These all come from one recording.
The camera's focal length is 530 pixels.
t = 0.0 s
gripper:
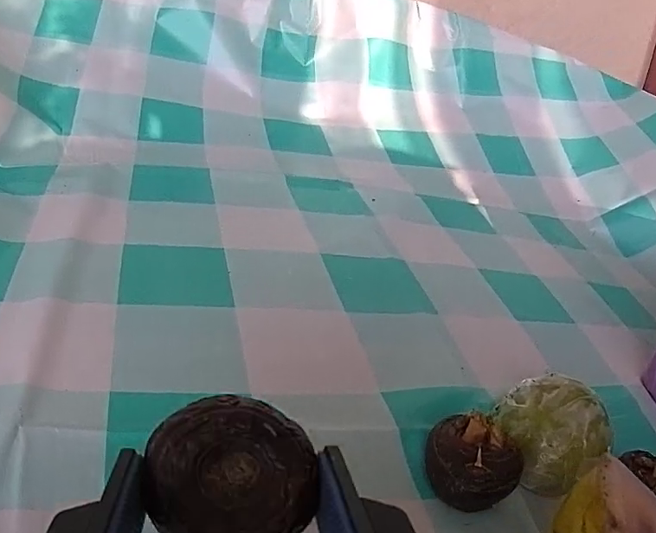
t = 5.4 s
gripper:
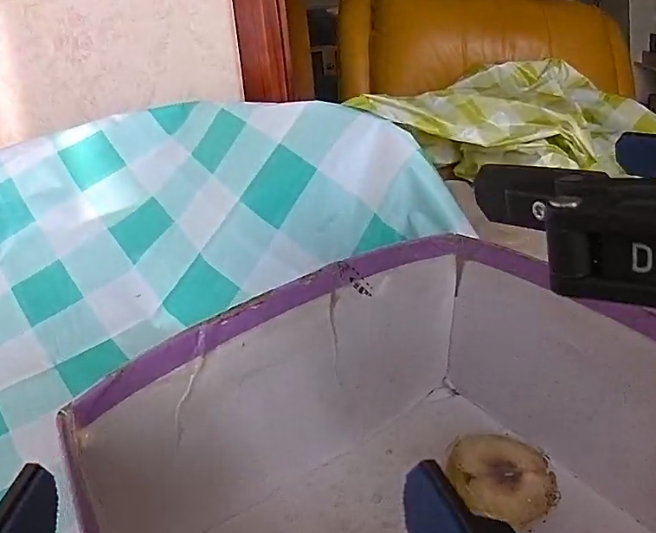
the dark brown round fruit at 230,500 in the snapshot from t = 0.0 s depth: 0.101 m
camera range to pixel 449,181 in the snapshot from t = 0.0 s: 0.483 m
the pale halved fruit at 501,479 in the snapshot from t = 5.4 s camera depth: 0.247 m
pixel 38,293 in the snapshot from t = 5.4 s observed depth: 0.445 m
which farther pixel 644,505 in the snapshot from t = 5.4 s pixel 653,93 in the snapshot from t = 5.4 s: Pixel 653,93 in the snapshot from t = 5.4 s
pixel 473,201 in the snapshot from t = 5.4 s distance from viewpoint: 1.134 m
